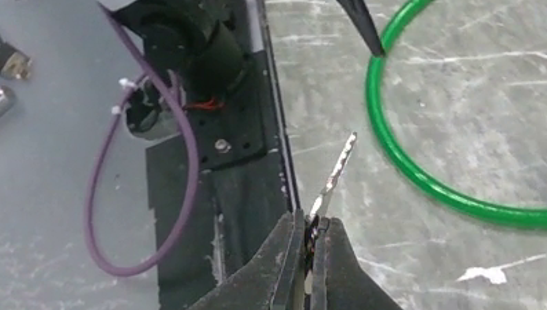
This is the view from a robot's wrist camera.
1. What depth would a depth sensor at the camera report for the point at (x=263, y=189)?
504 millimetres
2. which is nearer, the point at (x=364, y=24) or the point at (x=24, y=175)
the point at (x=364, y=24)
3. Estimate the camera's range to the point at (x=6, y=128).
664 millimetres
